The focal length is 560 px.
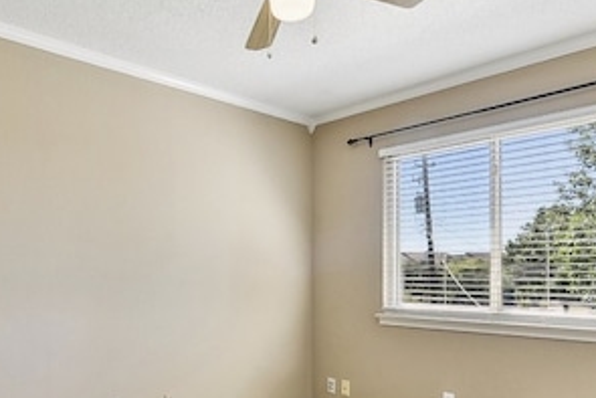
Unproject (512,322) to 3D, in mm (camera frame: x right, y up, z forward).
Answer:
(1249, -750, 3380)

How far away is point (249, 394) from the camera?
3883mm

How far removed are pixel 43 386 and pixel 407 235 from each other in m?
2.59

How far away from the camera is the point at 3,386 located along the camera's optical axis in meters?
2.60

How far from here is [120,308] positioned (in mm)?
3188

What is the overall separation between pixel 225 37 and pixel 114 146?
2.97 ft

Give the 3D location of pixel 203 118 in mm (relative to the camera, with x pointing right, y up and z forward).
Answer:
(-669, 530, 3875)

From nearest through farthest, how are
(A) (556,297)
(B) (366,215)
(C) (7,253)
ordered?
(C) (7,253) < (A) (556,297) < (B) (366,215)

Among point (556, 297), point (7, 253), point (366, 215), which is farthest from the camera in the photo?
point (366, 215)

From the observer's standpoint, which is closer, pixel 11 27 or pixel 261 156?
pixel 11 27

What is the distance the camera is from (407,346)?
3.85m

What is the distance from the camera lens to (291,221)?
14.5ft

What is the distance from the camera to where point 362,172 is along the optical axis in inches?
170

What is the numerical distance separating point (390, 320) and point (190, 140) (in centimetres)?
186

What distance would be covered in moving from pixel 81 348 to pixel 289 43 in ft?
6.80

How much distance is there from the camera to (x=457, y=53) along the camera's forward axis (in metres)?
3.53

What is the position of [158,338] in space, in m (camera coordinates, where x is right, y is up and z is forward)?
(-0.89, -0.89, 3.36)

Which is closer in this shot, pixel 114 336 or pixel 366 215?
pixel 114 336

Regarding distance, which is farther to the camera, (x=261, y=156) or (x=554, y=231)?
(x=261, y=156)

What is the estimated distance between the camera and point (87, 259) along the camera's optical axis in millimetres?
3079

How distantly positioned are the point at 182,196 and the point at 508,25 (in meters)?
2.07

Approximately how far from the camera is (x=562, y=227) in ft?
10.9

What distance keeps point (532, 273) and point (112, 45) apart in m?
2.75
